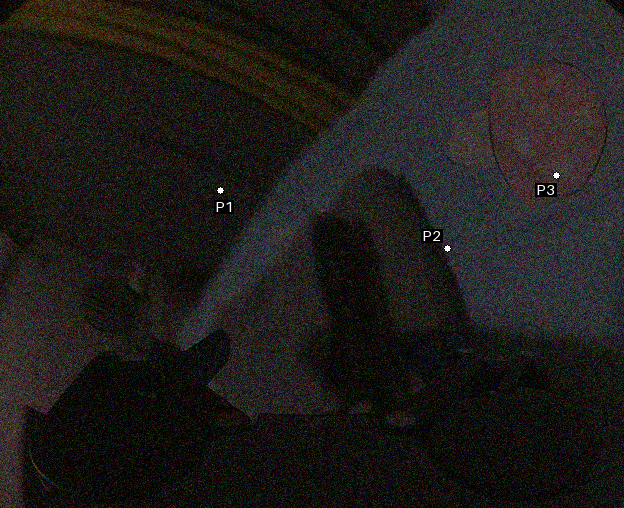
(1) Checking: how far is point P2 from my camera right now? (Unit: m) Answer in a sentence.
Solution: The z-distance from the camera to point P2 is 0.206 meters.
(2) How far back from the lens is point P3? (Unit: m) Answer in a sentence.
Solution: The range from the camera to point P3 is 0.131 meters.
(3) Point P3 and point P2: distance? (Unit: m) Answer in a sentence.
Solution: The straight-line distance between point P3 and point P2 is 0.102 meters.
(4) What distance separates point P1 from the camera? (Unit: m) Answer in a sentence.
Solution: From the lens, point P1 is about 1.348 meters away.
